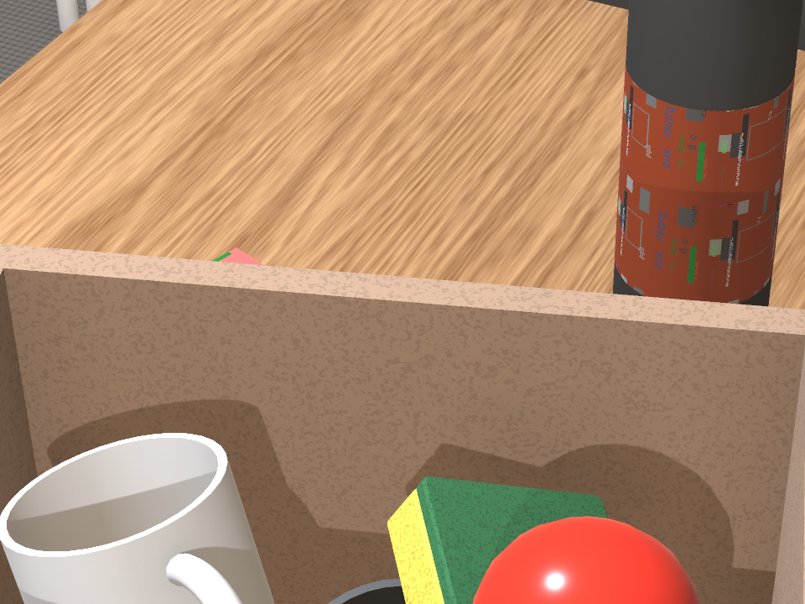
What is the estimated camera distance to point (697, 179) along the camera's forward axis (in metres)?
0.96

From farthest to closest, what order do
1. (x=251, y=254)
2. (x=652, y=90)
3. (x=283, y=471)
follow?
(x=251, y=254) > (x=652, y=90) > (x=283, y=471)

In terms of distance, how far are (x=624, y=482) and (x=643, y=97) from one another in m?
0.25

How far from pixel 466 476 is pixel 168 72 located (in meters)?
0.55

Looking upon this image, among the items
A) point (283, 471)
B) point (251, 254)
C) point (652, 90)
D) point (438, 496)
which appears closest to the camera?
point (438, 496)

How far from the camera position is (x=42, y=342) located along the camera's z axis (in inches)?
29.73

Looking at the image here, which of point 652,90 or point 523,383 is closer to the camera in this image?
point 523,383

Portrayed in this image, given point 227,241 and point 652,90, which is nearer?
point 652,90

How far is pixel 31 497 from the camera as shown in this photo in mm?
696

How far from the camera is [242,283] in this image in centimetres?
72.8

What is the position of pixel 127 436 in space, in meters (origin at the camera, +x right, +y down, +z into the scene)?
(-0.100, 0.049, 0.777)

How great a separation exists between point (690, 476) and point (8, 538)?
23.7 centimetres

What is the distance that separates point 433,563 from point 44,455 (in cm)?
17.7

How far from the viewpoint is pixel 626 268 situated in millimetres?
1017

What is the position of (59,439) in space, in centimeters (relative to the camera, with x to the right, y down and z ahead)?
(-12.5, 5.0, 78.3)

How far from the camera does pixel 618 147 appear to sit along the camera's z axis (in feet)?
3.89

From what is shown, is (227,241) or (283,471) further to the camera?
(227,241)

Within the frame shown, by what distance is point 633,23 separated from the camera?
94.3 centimetres

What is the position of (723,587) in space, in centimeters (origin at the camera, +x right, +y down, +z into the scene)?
(11.6, 10.4, 77.7)

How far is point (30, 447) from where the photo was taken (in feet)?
2.58

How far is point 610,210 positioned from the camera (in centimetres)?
113.7

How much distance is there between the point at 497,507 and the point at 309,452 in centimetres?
9.0

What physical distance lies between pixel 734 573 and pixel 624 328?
11.7cm
